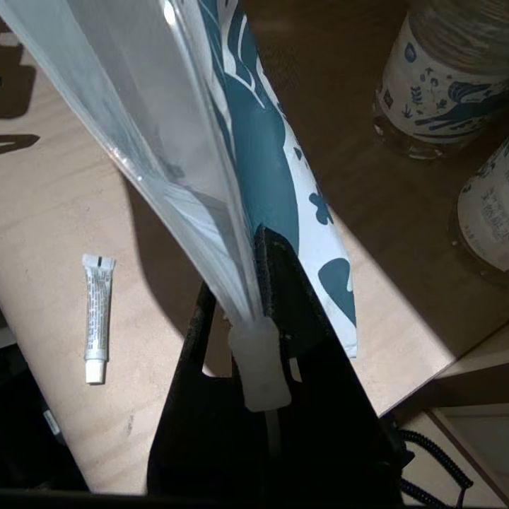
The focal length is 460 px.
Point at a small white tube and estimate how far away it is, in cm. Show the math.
Location: (97, 264)
Endpoints: (98, 256), (98, 384)
Span in pixels = 384 − 256 = 128 px
Actual span ≈ 7.5 cm
Depth = focal length × actual span / span in pixels = 460 × 7.5 / 128 = 27.0 cm
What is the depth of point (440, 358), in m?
0.25
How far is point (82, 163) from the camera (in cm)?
30.4
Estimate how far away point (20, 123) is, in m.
0.32
